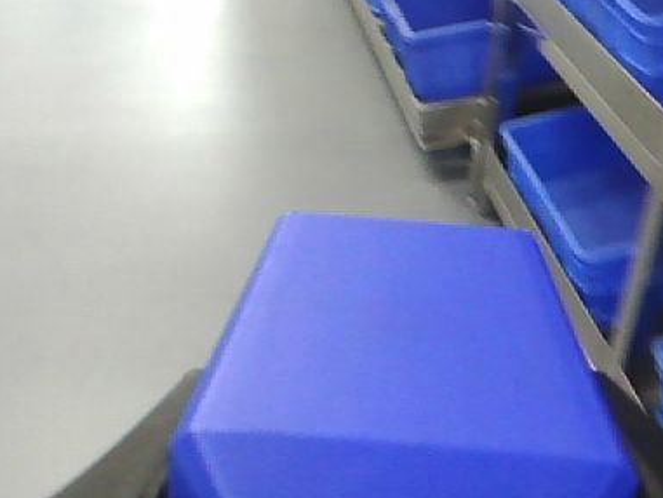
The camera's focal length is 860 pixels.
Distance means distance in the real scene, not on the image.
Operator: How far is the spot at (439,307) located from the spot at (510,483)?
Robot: 3.0 cm
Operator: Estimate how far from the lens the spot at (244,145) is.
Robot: Depth: 212.0 cm.
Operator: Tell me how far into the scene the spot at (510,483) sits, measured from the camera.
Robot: The depth is 8.3 cm.
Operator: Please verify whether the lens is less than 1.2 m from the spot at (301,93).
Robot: No
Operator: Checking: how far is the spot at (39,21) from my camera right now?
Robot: 267.4 cm, roughly.
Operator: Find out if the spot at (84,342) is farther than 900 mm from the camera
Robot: Yes
